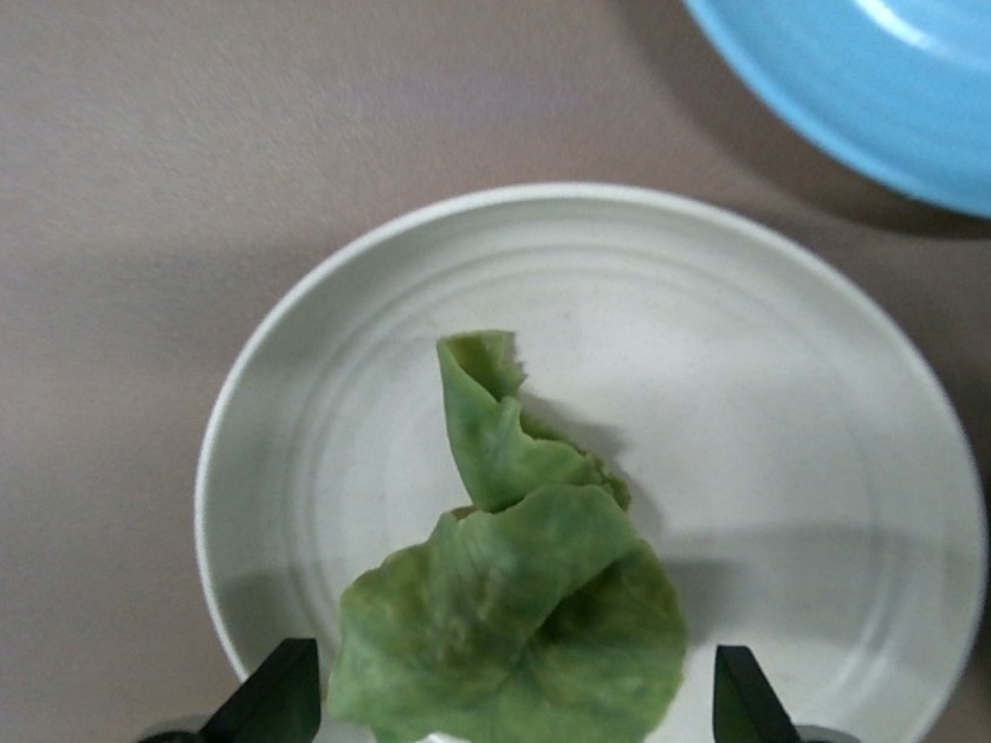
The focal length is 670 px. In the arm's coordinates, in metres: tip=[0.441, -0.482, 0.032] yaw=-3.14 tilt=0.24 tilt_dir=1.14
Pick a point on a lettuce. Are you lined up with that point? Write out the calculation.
Lettuce: pixel (520, 608)
Spot straight below the gripper: (522, 656)
Gap right in the image ≈ 0.000 m
Gap up in the image ≈ 0.015 m
Image right, in the arm's axes = (cos(yaw), sin(yaw)) = (cos(-3.14), sin(-3.14)) = (-1.000, -0.002)
Image up, in the arm's axes = (-sin(yaw), cos(yaw)) = (0.002, -1.000)
Move = gap right × image right + gap up × image up = 0.000 × (-1.000, -0.002) + 0.015 × (0.002, -1.000) = (0.000, -0.015) m
New position = tip + move = (0.441, -0.482) + (0.000, -0.015) = (0.441, -0.497) m
Distance to move = √(0.000² + (-0.015)²) = 0.015 m
Lined up (within 0.02 m)? 0.015 < 0.02, so yes
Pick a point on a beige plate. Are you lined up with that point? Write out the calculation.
Beige plate: pixel (778, 451)
Spot straight below the gripper: (522, 656)
Gap right in the image ≈ 0.064 m
Gap up in the image ≈ 0.050 m
Image right, in the arm's axes = (cos(yaw), sin(yaw)) = (cos(-3.14), sin(-3.14)) = (-1.000, -0.002)
Image up, in the arm's axes = (-sin(yaw), cos(yaw)) = (0.002, -1.000)
Move = gap right × image right + gap up × image up = 0.064 × (-1.000, -0.002) + 0.050 × (0.002, -1.000) = (-0.064, -0.050) m
New position = tip + move = (0.441, -0.482) + (-0.064, -0.050) = (0.377, -0.532) m
Distance to move = √((-0.064)² + (-0.050)²) = 0.081 m
Lined up (within 0.02 m)? 0.081 ≥ 0.02, so no
